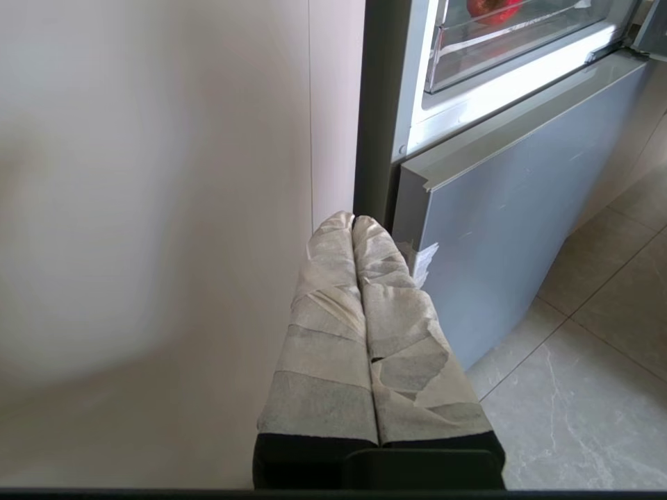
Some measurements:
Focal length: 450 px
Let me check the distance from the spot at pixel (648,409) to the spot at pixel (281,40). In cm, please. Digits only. 133.9
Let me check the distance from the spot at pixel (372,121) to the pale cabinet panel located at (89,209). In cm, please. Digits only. 32.0
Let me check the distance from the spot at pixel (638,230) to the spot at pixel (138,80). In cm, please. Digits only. 186.1
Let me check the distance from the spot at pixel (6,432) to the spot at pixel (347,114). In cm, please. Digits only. 44.8
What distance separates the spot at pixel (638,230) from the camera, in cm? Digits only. 169.0
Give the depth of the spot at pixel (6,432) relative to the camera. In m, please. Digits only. 0.396
